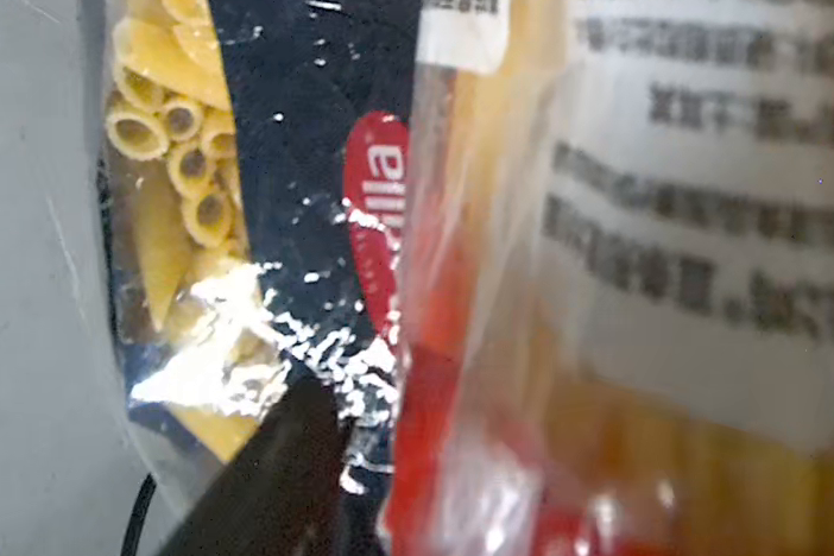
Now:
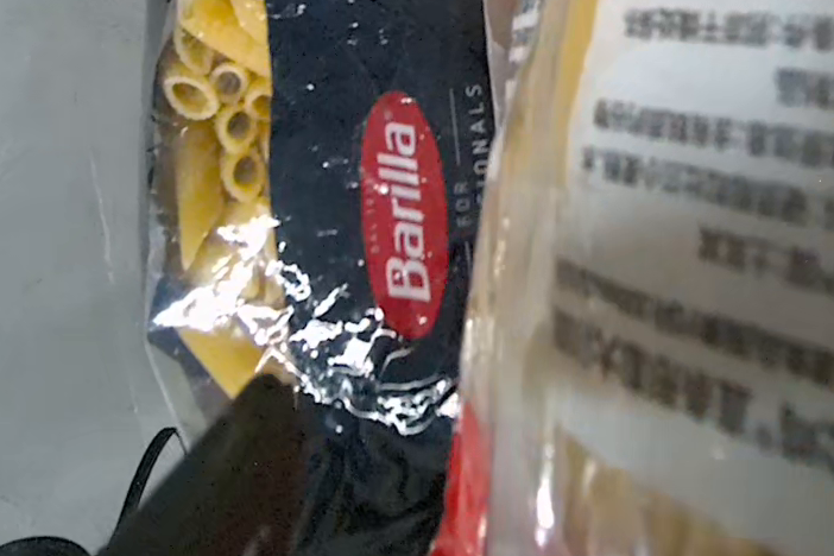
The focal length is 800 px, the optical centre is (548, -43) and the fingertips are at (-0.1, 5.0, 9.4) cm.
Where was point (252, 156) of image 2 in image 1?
[215, 195]
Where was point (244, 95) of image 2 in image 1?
[199, 132]
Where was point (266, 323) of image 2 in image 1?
[261, 385]
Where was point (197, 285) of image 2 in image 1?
[177, 350]
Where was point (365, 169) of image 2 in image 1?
[350, 200]
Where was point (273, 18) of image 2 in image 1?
[226, 45]
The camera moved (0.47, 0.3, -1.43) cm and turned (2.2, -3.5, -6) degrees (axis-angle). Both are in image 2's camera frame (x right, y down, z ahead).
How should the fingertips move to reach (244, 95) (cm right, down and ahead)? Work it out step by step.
Match in image 1: (199, 132)
Lens distortion: small
Corrected for the turn = (199, 132) rotated by (-2.2, 3.5, 6) degrees = (236, 125)
Shift in y = 125 - 95 = 30 px
Pixels from centre = 125 - (-43) = 168 px
Depth = (focal length * move down - pixels from centre * move ahead) / shift = (800 * 0.3 - 168 * (-1.43)) / 30 = (240 - (-240.24)) / 30 = 480.24 / 30 = 16.0 cm
Right of the camera ~ -6.1 cm
Down from the camera ~ 2.6 cm
Offset = (right, down, depth) - fingertips = (-6.1, 2.6, 16.0) - (-0.1, 5.0, 9.4) = (-6.0, -2.4, 6.6) cm
Between the fingers? no
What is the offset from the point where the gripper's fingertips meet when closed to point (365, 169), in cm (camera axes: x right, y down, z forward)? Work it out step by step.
Match in image 1: (350, 200)
Lens distortion: small
Corrected for the turn = (350, 200) rotated by (-2.2, 3.5, 6) degrees = (373, 211)
Shift in y = 211 - 169 = 42 px
Pixels from centre = 211 - (-43) = 254 px
Depth = (focal length * move down - pixels from centre * move ahead) / shift = (800 * 0.3 - 254 * (-1.43)) / 42 = (240 - (-363.22)) / 42 = 603.22 / 42 = 14.4 cm
Right of the camera ~ -3.3 cm
Down from the camera ~ 3.6 cm
Offset = (right, down, depth) - fingertips = (-3.3, 3.6, 14.4) - (-0.1, 5.0, 9.4) = (-3.2, -1.4, 5.0) cm
Between the fingers? no
